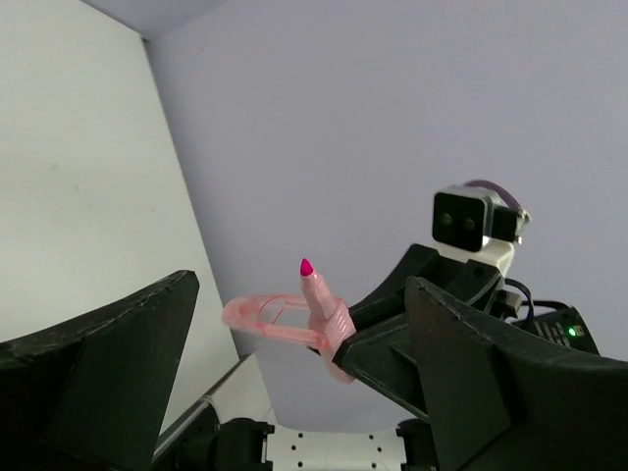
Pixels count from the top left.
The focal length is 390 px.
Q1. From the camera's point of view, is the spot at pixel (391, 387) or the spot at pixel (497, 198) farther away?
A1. The spot at pixel (497, 198).

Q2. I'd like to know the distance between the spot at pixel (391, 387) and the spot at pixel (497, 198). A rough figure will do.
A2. 0.15 m.

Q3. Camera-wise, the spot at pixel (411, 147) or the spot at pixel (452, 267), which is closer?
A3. The spot at pixel (452, 267).

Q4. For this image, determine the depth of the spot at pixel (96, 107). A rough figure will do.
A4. 0.60 m.

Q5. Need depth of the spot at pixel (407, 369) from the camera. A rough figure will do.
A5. 0.21 m.

